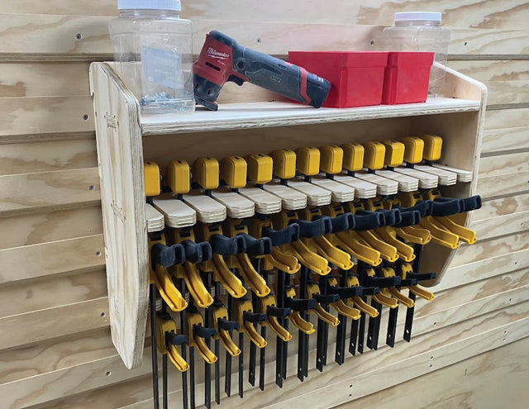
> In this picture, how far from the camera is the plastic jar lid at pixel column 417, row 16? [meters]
roughly 1.596 meters
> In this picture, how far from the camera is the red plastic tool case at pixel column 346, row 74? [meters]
roughly 1.441 meters
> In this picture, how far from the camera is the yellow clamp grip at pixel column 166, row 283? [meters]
roughly 1.364 meters
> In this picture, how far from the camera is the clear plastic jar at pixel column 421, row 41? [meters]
roughly 1.705 meters
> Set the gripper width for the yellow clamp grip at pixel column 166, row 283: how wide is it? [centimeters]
roughly 2.8 centimeters
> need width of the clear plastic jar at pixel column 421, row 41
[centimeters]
roughly 12.7 centimeters
